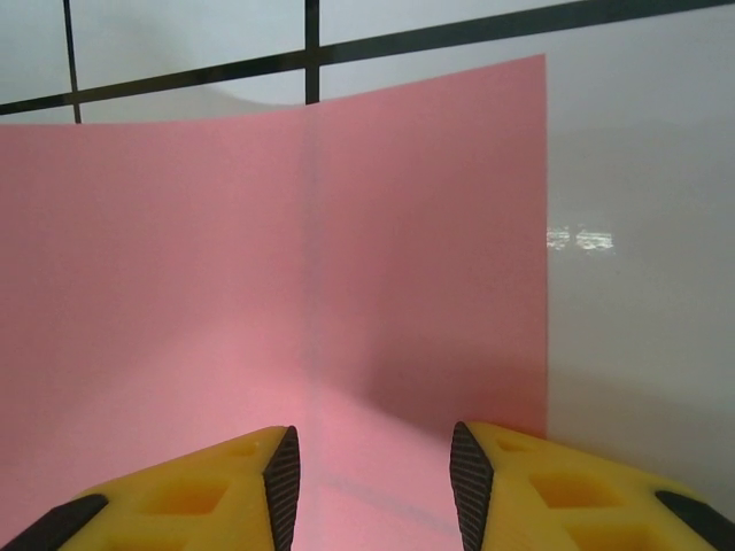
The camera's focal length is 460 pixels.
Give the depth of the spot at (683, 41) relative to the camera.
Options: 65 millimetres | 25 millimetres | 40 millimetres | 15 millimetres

65 millimetres

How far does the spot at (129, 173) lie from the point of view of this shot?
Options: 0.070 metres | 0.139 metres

0.139 metres

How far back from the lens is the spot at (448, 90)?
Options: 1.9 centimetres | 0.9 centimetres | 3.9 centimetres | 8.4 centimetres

8.4 centimetres

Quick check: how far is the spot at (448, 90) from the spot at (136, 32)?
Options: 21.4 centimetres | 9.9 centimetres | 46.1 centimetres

9.9 centimetres

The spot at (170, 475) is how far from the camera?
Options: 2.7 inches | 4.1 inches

2.7 inches

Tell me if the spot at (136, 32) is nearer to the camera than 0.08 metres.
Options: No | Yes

No

